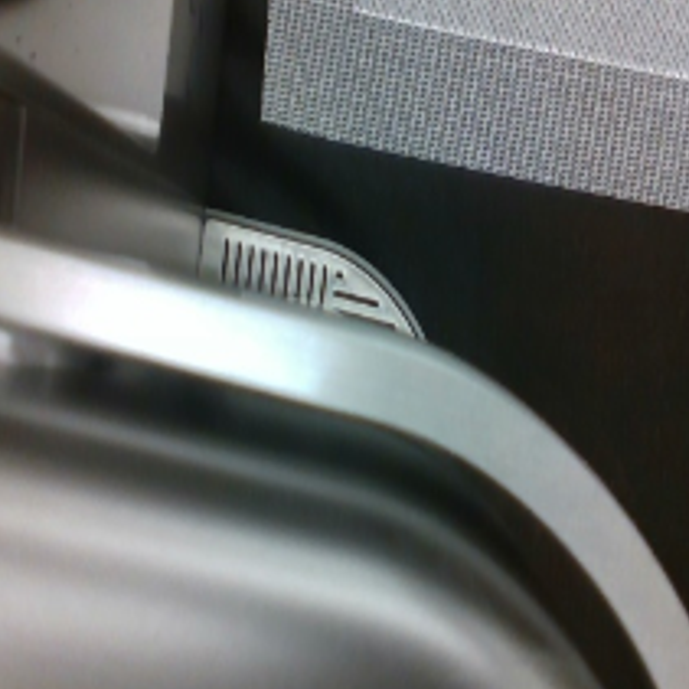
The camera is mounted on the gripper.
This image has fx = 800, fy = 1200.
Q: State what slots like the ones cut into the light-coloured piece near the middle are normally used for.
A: Slots like these normally let air or liquid pass through.
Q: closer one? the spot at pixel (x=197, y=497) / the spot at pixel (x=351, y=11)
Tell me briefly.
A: the spot at pixel (x=197, y=497)
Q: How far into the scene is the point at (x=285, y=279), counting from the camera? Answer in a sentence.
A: It's roughly 0.368 m from the lens.
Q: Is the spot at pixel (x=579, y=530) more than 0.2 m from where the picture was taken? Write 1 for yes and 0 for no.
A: 0
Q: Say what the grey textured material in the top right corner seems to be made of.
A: Woven fabric or mesh
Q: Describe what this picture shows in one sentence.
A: A blurry, curved silvery object fills the foreground, with a light slotted piece partly hidden behind it, a dark surface to the right and a grey woven-textured material at the top right.
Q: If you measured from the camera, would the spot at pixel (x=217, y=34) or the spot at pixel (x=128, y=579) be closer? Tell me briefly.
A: the spot at pixel (x=128, y=579)
